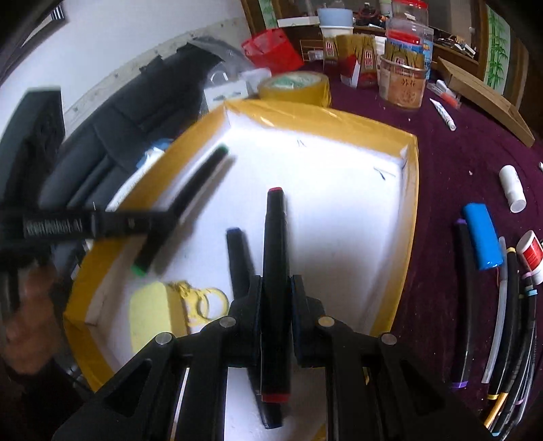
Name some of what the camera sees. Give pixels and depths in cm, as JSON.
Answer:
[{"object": "desk", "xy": [441, 142], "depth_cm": 20.2}, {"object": "blue cap", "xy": [238, 258], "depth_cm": 14.3}]

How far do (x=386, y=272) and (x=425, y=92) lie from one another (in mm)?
431

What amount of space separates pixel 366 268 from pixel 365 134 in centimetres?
13.2

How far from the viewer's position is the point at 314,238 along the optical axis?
0.156 meters

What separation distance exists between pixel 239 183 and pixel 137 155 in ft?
2.915

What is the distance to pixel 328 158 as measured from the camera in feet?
0.645

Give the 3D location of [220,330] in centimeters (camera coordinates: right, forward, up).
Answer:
(-2.0, 7.2, -3.9)

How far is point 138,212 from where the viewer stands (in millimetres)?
124

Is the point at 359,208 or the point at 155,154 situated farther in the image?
the point at 155,154

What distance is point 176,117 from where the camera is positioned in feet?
2.889

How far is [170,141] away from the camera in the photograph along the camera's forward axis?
34.21 inches

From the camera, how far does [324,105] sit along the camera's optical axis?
0.824 ft

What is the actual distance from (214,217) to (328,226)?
0.097 m

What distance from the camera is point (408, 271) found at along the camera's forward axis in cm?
13.5

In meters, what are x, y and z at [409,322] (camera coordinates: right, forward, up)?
(0.099, 0.115, -0.068)

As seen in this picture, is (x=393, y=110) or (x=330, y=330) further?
(x=393, y=110)

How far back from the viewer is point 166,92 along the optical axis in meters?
0.808

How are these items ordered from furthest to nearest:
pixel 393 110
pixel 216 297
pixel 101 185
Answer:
pixel 101 185 → pixel 393 110 → pixel 216 297
